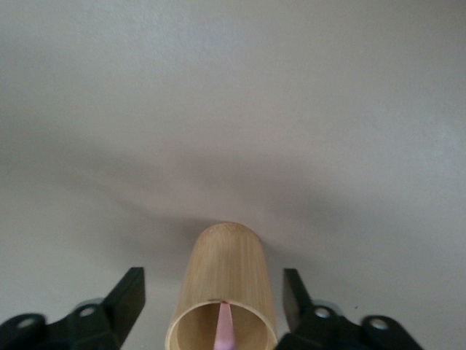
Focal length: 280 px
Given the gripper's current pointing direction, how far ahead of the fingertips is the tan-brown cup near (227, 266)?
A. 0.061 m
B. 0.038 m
A.

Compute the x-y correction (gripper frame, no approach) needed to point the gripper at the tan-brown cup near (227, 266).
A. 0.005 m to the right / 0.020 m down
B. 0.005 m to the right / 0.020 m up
A.

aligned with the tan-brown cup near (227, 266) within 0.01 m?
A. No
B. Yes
A.

